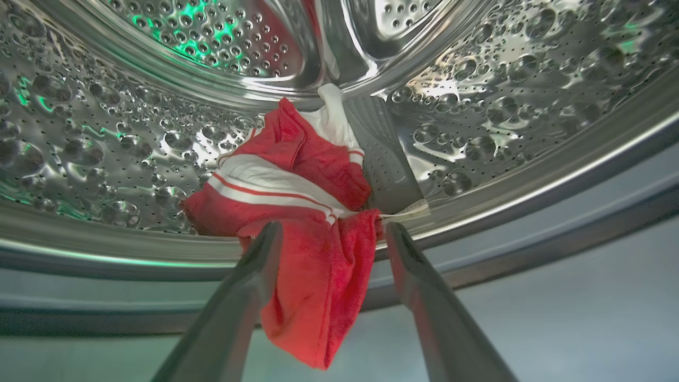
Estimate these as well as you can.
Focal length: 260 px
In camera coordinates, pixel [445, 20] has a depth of 9.7 inches.
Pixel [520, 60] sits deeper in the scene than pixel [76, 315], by 5.1 inches.
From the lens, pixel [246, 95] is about 12.0 inches away.
